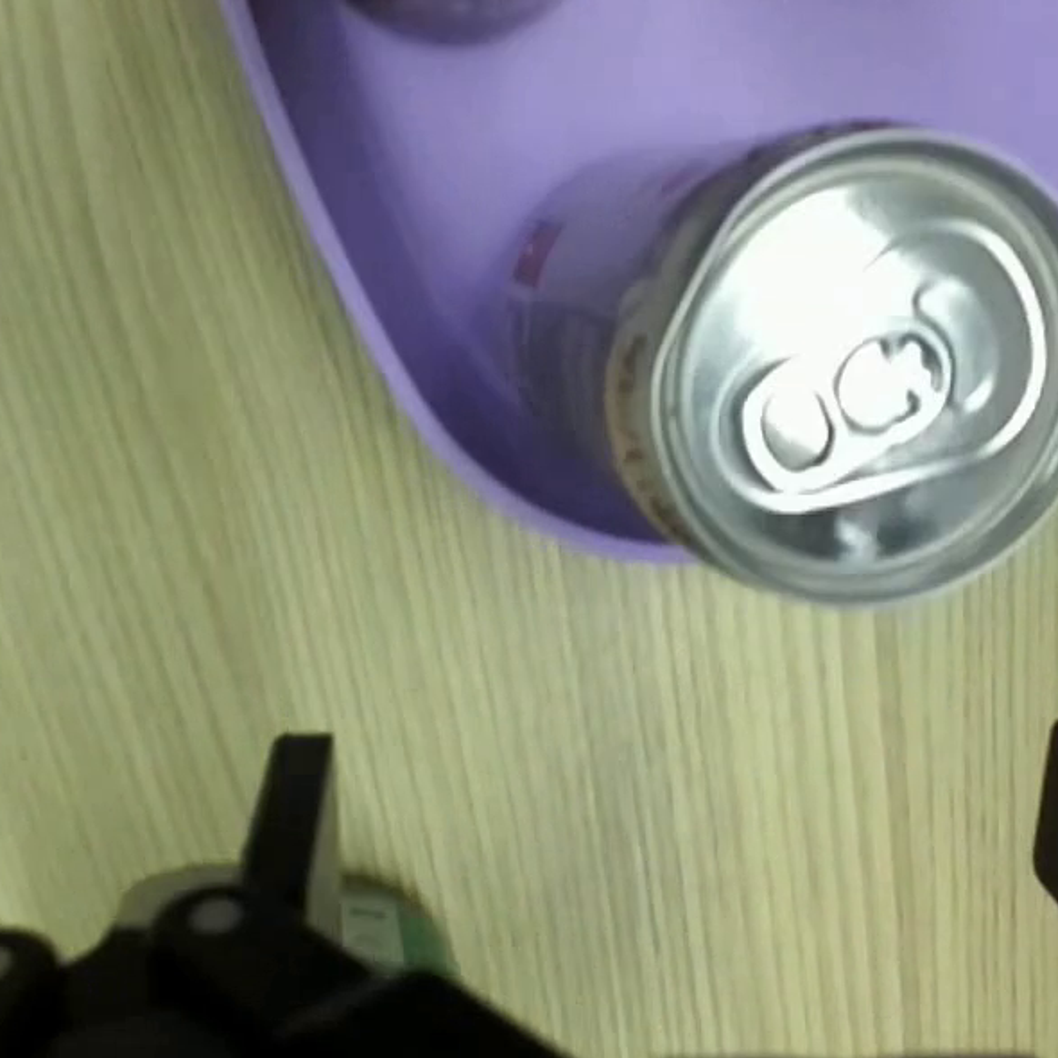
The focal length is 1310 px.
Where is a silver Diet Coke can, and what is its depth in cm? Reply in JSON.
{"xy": [811, 334], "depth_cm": 14.6}
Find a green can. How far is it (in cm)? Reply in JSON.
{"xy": [388, 911], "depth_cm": 27.1}
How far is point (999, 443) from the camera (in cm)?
15.0
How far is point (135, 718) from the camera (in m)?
0.26
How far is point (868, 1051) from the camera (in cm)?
30.9
